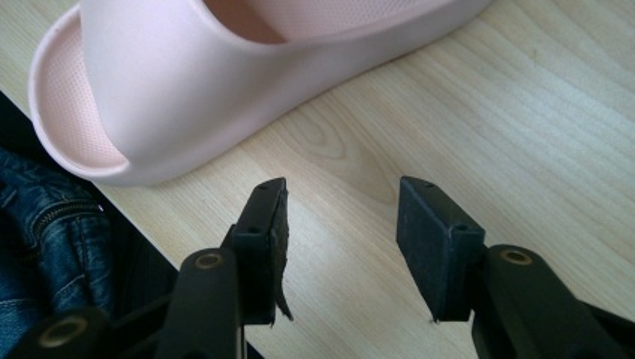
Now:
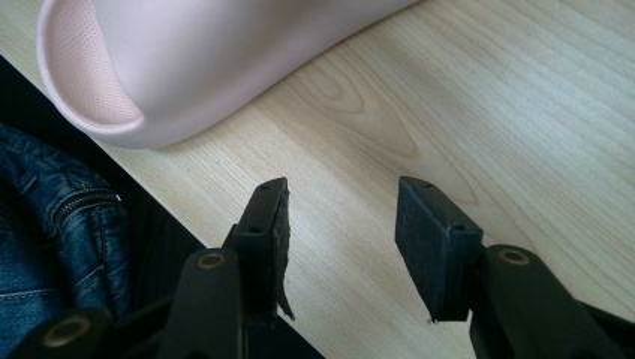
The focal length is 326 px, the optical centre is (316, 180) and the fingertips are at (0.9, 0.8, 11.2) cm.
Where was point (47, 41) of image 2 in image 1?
[39, 85]
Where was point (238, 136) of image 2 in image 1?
[224, 177]
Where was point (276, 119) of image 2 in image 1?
[261, 161]
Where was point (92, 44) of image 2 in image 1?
[82, 87]
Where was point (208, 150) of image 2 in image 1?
[195, 188]
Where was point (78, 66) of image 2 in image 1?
[68, 109]
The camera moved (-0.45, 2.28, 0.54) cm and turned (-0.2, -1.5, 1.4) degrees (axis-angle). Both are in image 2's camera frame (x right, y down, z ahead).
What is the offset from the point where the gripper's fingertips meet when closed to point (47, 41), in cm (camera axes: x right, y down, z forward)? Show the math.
In image 1: (39, 85)
Lens distortion: small
With the camera's turn undone = (39, 85) rotated by (0.2, 1.5, -1.4) degrees = (51, 92)
Parallax in y = 92 - 41 = 51 px
Pixels from centre = 92 - 180 = -88 px
Depth = (focal length * move down - pixels from centre * move ahead) / parallax = (326 * 2.28 - (-88) * 0.54) / 51 = (743.28 - (-47.52)) / 51 = 790.8 / 51 = 15.5 cm
Right of the camera = (x - centre x) * depth / focal length = (47 - 316) * 15.5 / 326 = -12.8 cm
Down from the camera = (y - centre y) * depth / focal length = (41 - 180) * 15.5 / 326 = -6.6 cm
From the fingertips = (right, down, depth) - fingertips = (-12.8, -6.6, 15.5) - (0.9, 0.8, 11.2) = (-13.7, -7.4, 4.3) cm
Is that point where the fingertips would close? no
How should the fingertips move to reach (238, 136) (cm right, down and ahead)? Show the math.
In image 1: (224, 177)
Lens distortion: small
With the camera's turn undone = (224, 177) rotated by (0.2, 1.5, -1.4) degrees = (233, 178)
Parallax in y = 178 - 136 = 42 px
Pixels from centre = 178 - 180 = -2 px
Depth = (focal length * move down - pixels from centre * move ahead) / parallax = (326 * 2.28 - (-2) * 0.54) / 42 = (743.28 - (-1.08)) / 42 = 744.36 / 42 = 17.7 cm
Right of the camera = (x - centre x) * depth / focal length = (238 - 316) * 17.7 / 326 = -4.2 cm
Down from the camera = (y - centre y) * depth / focal length = (136 - 180) * 17.7 / 326 = -2.4 cm
From the fingertips = (right, down, depth) - fingertips = (-4.2, -2.4, 17.7) - (0.9, 0.8, 11.2) = (-5.1, -3.2, 6.5) cm
Is that point where the fingertips would close? no
